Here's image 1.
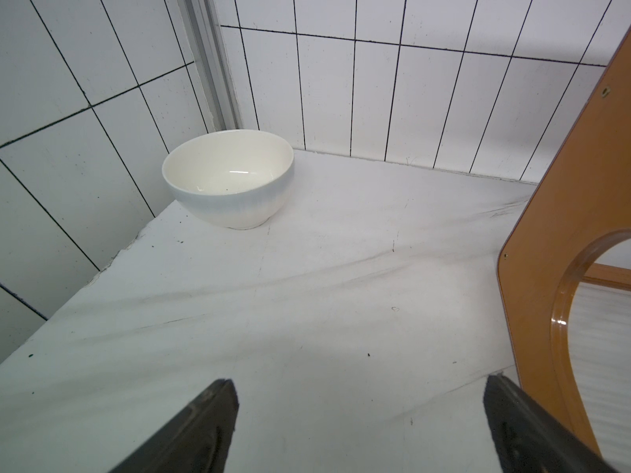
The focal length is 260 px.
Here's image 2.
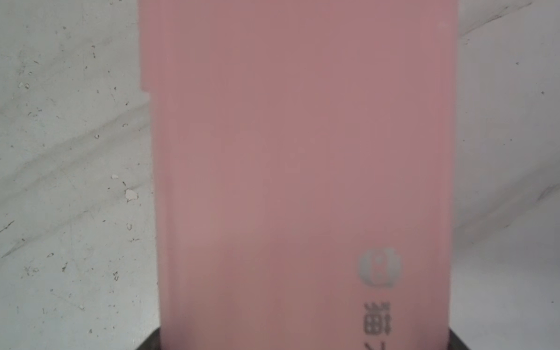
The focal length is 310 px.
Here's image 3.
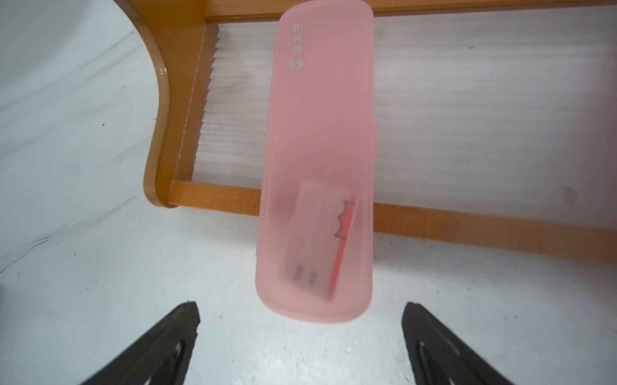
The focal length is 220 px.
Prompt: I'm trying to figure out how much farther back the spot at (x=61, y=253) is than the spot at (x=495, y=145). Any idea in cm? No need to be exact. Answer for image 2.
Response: Estimated 5 cm.

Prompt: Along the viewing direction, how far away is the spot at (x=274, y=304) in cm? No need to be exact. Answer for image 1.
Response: It's about 22 cm away.

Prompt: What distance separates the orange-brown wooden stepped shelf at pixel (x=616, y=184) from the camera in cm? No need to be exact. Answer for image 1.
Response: Estimated at 12 cm.

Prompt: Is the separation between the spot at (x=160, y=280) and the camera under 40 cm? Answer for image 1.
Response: yep

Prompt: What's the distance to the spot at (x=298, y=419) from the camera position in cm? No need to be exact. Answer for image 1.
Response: Maybe 17 cm.

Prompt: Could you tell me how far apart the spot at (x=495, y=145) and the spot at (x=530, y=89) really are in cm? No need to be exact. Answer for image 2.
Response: ~4 cm

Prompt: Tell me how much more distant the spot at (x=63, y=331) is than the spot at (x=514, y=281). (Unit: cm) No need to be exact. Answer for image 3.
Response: The spot at (x=63, y=331) is farther by 5 cm.

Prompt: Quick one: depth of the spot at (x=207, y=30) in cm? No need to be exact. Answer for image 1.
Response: Approximately 37 cm.

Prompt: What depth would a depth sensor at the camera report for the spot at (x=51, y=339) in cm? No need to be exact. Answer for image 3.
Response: About 21 cm from the camera.

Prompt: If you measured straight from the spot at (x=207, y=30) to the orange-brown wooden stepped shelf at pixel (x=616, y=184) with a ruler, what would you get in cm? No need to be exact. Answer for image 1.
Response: 45 cm or so.

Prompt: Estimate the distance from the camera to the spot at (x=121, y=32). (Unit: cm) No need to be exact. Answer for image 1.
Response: Its depth is about 30 cm.

